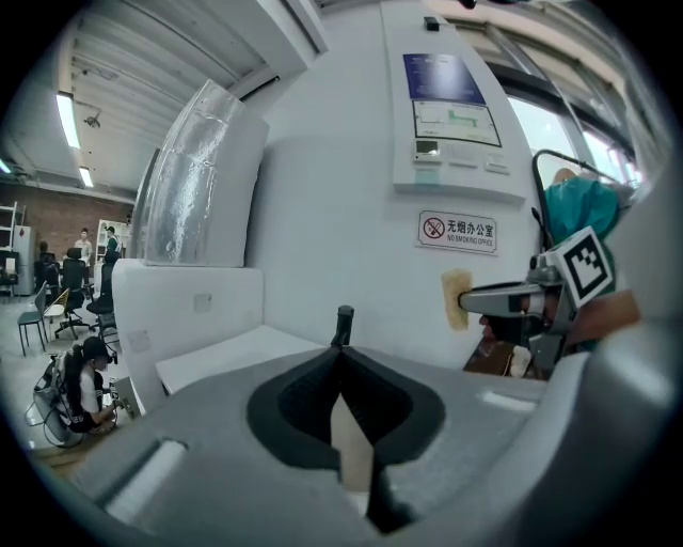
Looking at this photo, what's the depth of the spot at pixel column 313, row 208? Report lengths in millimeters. 571 mm
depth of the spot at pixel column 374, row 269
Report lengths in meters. 0.494 m
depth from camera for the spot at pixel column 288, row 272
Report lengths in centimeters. 59.7 cm
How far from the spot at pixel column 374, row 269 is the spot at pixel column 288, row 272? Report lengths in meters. 0.318 m
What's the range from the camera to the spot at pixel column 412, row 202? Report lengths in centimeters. 45.8 cm
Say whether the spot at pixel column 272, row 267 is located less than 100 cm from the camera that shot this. yes
